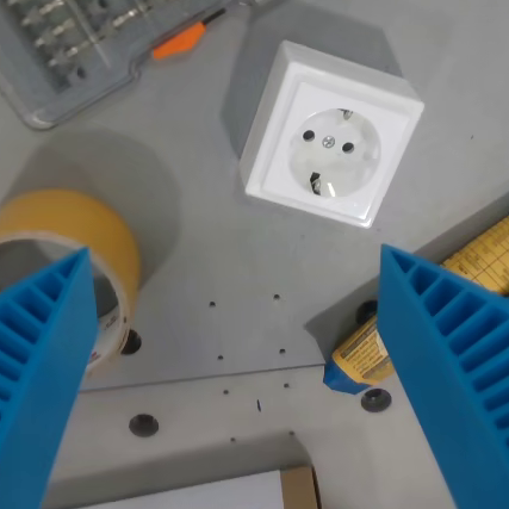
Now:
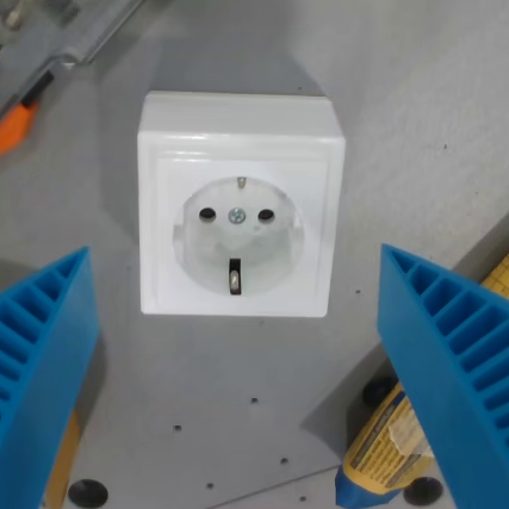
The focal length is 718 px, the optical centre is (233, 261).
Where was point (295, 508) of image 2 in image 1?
[278, 392]
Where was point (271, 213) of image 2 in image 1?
[351, 147]
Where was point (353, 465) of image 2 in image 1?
[342, 356]
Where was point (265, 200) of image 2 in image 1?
[351, 136]
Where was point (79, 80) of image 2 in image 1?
[236, 18]
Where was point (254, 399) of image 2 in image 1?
[276, 295]
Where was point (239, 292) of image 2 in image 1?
[319, 194]
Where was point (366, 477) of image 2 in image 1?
[350, 366]
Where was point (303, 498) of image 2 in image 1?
[286, 385]
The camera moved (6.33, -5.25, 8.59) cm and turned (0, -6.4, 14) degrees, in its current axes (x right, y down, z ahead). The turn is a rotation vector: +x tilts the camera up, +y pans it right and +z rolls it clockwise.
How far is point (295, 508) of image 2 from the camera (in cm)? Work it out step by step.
Same point in image 1: (278, 392)
Lens distortion: small
Without the rotation = (278, 392) rotated by (0, 6.4, -14) degrees = (390, 369)
Disparity in y = 369 - 508 = -139 px
Pixels from centre = 369 - 261 = 108 px
Depth = (focal length × move down - pixels from centre × move ahead) / disparity = (718 × (-5.25) - 108 × 8.59) / (-139) = (-3769.5 - 927.72) / (-139) = -4697.22 / (-139) = 33.8 cm
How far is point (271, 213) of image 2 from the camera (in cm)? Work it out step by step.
Same point in image 1: (351, 147)
Lens distortion: small
Without the rotation = (351, 147) rotated by (0, 6.4, -14) degrees = (402, 109)
Disparity in x = 402 - 271 = 131 px
Pixels from centre = 402 - 233 = 169 px
Depth = (focal length × move right - pixels from centre × move ahead) / disparity = (718 × 6.33 - 169 × 8.59) / 131 = (4544.94 - 1451.71) / 131 = 3093.23 / 131 = 23.6 cm
